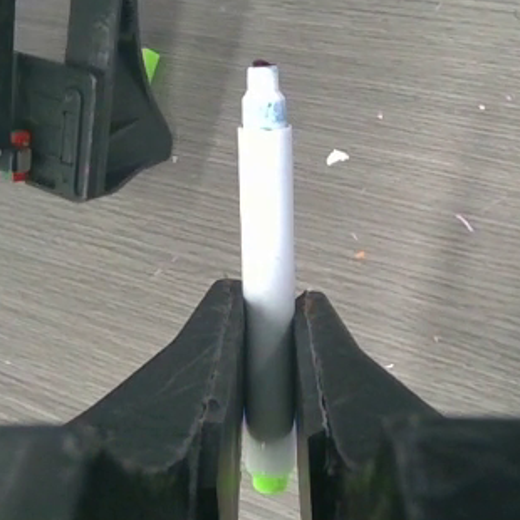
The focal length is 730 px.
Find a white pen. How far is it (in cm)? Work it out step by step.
Position in the image: (265, 135)
Opposite edges: (264, 62), (271, 492)
Size in pixels = sqrt((271 - 264)^2 + (492 - 62)^2) = 430 px
True size: about 7.6 cm
Distance from the camera = focal length * true size / size in pixels = 730 * 7.6 / 430 = 12.9 cm
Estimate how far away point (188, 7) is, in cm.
36.8
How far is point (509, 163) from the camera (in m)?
0.31
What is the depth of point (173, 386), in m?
0.09
